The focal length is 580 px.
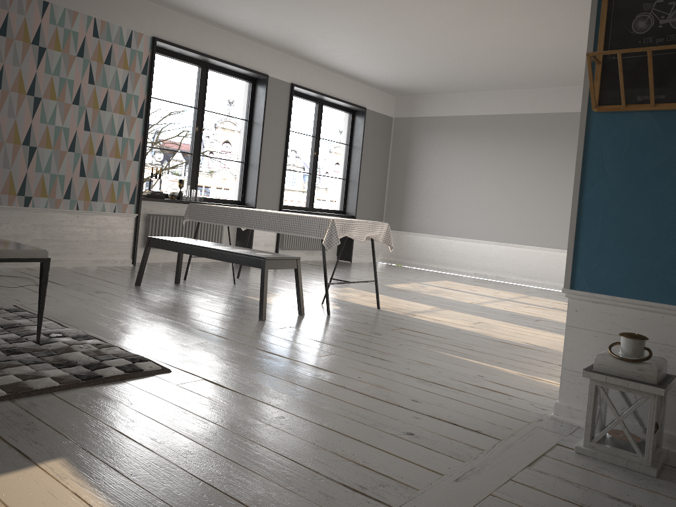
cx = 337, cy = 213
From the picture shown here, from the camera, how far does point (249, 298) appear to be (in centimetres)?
521

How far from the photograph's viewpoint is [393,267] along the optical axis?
9.67 meters

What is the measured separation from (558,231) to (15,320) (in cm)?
730

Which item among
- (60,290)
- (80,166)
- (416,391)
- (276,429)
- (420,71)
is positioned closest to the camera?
(276,429)

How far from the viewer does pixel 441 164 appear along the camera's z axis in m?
9.90

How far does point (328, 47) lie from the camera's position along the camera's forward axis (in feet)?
25.4

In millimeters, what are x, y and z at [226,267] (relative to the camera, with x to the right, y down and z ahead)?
(-1405, 683, 7375)

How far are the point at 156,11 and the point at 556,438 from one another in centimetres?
613

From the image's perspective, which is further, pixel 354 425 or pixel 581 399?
pixel 581 399

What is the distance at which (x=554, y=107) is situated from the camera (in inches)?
345

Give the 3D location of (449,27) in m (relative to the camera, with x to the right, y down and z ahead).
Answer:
(1.24, -2.07, 6.50)

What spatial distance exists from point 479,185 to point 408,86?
2005 mm

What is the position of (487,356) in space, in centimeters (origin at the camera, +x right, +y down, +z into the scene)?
(97, 93, 379)

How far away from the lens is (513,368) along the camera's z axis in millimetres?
3537

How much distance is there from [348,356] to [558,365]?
1.38 m

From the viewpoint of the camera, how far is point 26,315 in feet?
11.9

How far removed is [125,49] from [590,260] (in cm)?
552

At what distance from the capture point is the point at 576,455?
7.37 ft

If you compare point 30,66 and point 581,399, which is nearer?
point 581,399

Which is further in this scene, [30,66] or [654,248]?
[30,66]

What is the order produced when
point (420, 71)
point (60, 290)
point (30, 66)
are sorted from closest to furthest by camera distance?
point (60, 290)
point (30, 66)
point (420, 71)

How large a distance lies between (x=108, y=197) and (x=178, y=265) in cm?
145

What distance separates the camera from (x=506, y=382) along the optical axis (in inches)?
126
